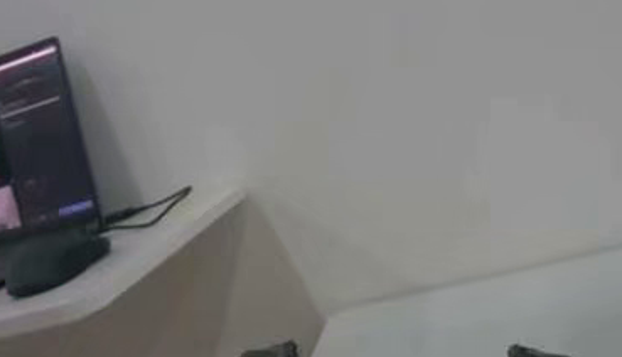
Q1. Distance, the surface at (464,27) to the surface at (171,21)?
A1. 14.7 inches.

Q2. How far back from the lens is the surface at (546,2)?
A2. 24.4 inches.

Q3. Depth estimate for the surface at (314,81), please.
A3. 28.3 inches.

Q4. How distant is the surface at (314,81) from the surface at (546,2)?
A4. 11.6 inches.

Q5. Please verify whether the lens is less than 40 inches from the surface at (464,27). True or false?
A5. True.

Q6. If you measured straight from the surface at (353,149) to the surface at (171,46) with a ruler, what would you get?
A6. 10.7 inches.

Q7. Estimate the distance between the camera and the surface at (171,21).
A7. 29.8 inches.

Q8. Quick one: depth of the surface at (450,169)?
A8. 27.2 inches.

